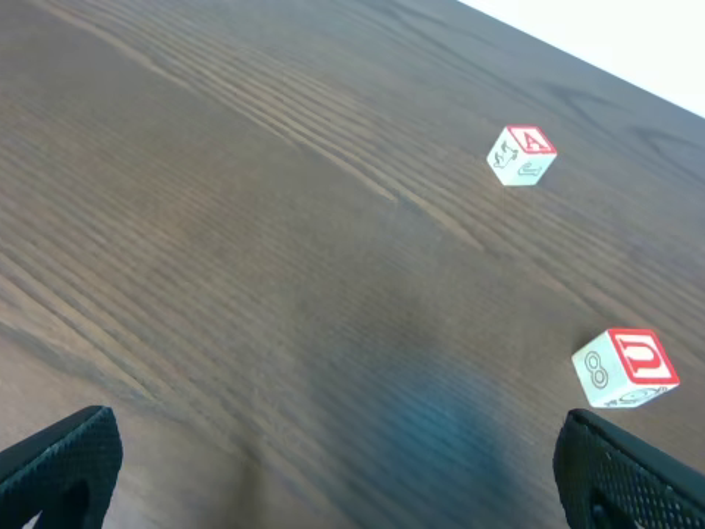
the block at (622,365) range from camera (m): 0.230
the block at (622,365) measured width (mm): 43
